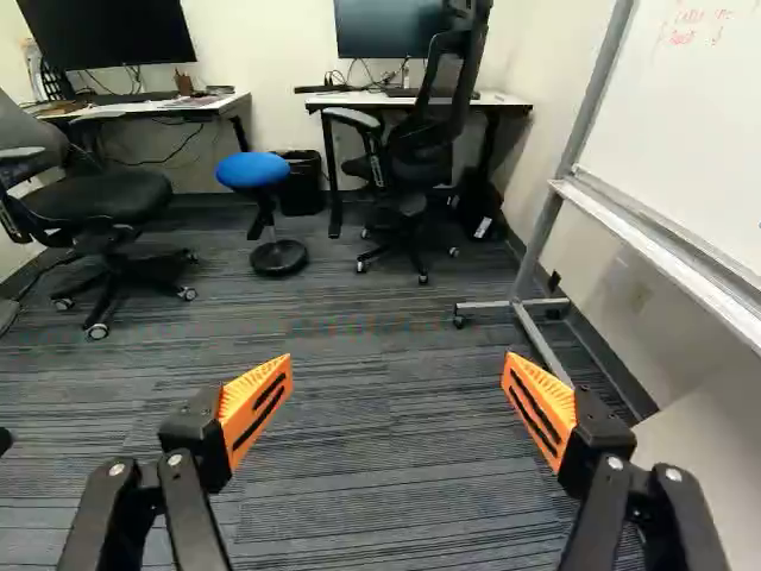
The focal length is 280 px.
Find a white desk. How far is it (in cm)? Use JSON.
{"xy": [500, 105], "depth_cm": 154.8}
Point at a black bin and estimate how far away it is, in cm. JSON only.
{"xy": [302, 183], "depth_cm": 203.1}
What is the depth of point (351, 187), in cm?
230.5
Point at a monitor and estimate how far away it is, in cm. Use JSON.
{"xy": [398, 30], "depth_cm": 154.1}
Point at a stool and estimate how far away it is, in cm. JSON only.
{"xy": [251, 169], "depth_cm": 122.2}
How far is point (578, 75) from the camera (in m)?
1.22
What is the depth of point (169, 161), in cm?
205.9
